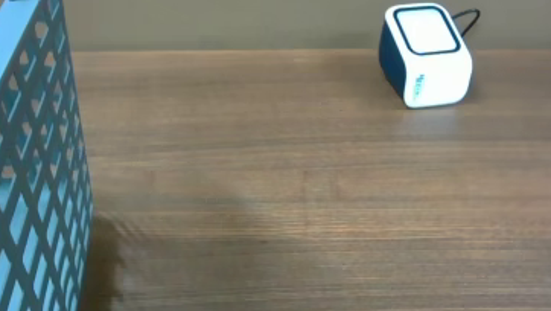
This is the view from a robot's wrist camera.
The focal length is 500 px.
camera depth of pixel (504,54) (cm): 77.6
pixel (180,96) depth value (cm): 66.5
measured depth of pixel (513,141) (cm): 61.1
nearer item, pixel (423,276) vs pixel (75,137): pixel (75,137)
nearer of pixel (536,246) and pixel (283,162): pixel (536,246)
